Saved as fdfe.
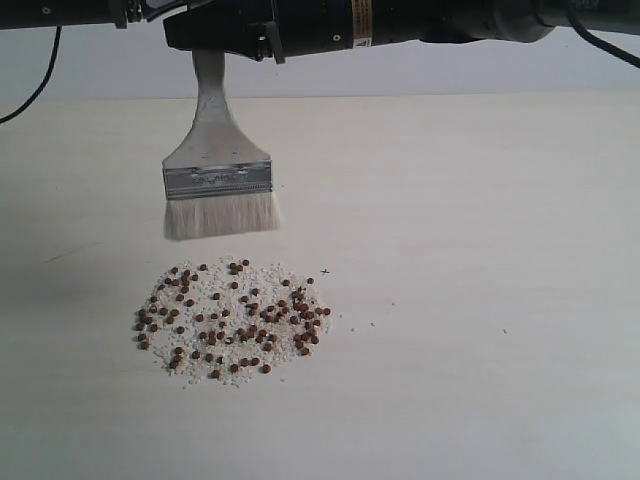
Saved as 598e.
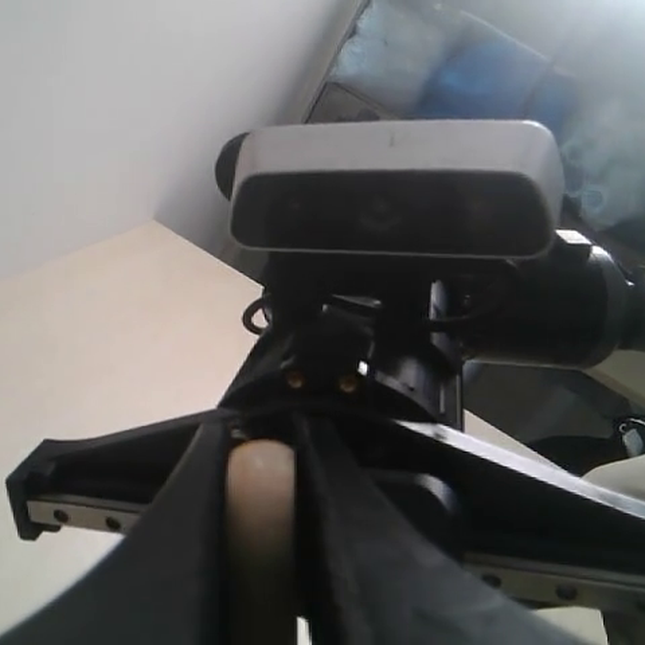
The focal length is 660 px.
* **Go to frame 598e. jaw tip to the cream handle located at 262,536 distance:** 34mm
